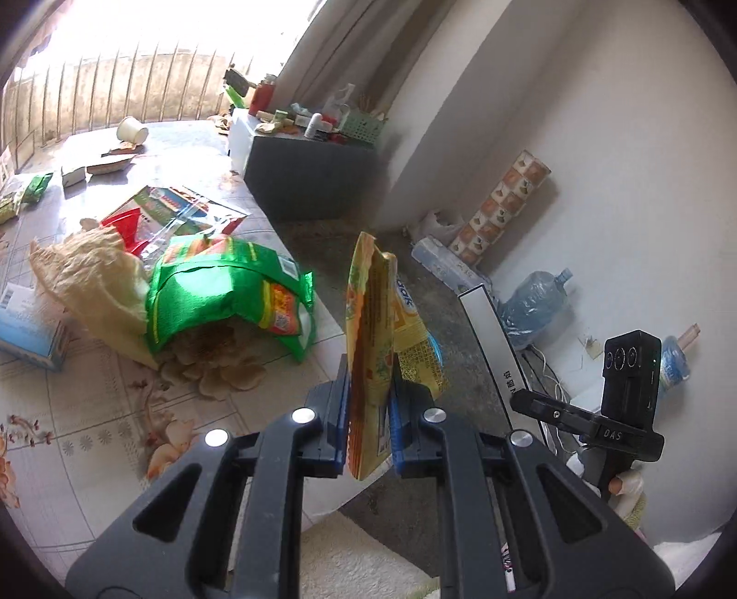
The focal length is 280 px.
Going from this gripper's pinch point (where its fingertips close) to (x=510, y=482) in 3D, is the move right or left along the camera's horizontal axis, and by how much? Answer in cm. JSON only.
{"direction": "right", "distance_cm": 3.8}

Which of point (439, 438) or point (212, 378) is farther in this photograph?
point (212, 378)

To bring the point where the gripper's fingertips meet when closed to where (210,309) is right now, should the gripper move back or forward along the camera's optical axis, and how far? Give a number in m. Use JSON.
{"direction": "forward", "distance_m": 0.072}

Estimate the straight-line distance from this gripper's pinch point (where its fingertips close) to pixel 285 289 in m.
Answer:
0.158

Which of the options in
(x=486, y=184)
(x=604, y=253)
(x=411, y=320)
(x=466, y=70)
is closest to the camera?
(x=411, y=320)

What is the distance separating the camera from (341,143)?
104.3 centimetres

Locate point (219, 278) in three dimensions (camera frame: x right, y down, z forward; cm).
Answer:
(-12.9, -1.3, 21.7)

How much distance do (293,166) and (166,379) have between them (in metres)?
0.981

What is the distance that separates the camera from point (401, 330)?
135mm

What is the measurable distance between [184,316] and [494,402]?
3.824 ft

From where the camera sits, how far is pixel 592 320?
1.203 metres

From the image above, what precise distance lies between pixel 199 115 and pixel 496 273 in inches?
95.27

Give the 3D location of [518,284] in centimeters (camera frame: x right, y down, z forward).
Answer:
(87.1, -6.2, 150.8)

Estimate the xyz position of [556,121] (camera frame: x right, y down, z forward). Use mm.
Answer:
(1025, -954, 1092)

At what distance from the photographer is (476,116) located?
3.761 ft

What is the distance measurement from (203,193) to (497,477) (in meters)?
0.506

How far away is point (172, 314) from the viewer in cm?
19.9

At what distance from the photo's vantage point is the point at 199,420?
197mm

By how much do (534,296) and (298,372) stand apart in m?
1.316

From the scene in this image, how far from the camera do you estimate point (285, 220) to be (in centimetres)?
121.4

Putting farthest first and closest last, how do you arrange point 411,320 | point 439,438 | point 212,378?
point 212,378 > point 411,320 > point 439,438

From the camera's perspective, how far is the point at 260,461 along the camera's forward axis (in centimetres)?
5.7

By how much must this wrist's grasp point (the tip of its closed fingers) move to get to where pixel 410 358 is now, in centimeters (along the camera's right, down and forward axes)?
(2.0, -0.3, 0.5)

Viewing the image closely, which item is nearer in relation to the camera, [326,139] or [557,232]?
[326,139]

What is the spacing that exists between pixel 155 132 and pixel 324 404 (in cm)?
87.0

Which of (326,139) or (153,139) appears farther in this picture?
(326,139)

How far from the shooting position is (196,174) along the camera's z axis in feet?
1.379
